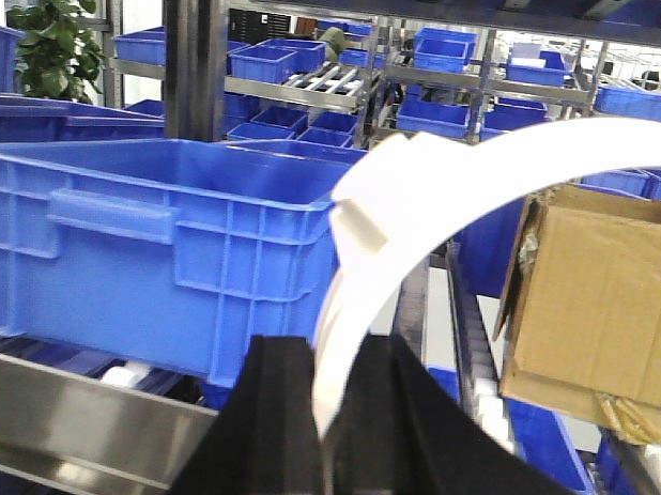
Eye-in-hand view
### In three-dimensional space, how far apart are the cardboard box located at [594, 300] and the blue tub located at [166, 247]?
Around 35.5 cm

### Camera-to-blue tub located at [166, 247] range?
Around 42.9 cm

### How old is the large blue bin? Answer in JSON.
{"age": null, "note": "can't tell from the photo"}

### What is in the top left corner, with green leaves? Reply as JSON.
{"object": "plant"}

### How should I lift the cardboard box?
Support it from underneath and avoid pulling on its loose flaps, which could tear.

